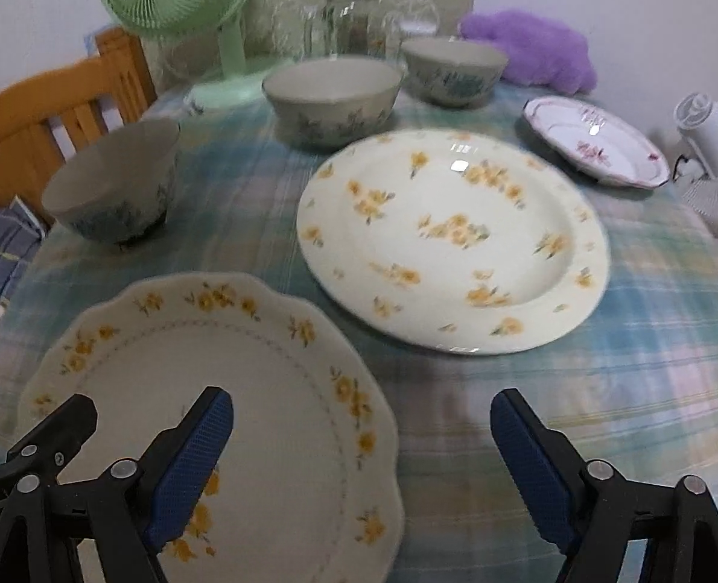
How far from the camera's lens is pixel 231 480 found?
15.4cm

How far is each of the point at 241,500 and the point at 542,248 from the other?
0.235m

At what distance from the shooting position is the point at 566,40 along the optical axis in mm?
398

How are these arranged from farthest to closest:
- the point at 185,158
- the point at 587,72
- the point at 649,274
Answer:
1. the point at 587,72
2. the point at 185,158
3. the point at 649,274

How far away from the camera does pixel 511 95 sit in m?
0.426

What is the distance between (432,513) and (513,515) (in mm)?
40

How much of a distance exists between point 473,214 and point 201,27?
36.7 centimetres

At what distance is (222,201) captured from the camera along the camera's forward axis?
29.0 centimetres

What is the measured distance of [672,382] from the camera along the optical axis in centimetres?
17.6

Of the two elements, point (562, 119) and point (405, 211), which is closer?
point (405, 211)

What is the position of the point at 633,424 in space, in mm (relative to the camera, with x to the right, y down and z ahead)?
(161, 78, 164)

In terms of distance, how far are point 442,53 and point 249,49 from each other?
12.72 inches

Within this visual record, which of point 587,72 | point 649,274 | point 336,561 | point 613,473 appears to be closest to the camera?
point 613,473

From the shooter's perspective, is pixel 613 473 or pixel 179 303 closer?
pixel 613 473

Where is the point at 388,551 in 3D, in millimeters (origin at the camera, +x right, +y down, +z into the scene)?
(11, 95, 112)

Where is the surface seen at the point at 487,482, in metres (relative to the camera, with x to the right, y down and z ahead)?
(0.062, 0.092, 0.156)

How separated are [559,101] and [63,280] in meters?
0.550

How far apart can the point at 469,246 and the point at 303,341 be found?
0.435 ft

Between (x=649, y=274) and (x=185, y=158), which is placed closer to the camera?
(x=649, y=274)

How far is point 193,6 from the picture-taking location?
11.05 inches

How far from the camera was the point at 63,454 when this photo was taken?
9.2cm

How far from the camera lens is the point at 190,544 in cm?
13.2

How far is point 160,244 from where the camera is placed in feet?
0.858
